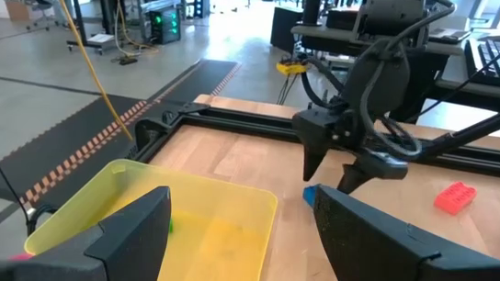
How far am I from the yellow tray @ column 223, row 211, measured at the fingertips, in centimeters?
33.0 cm
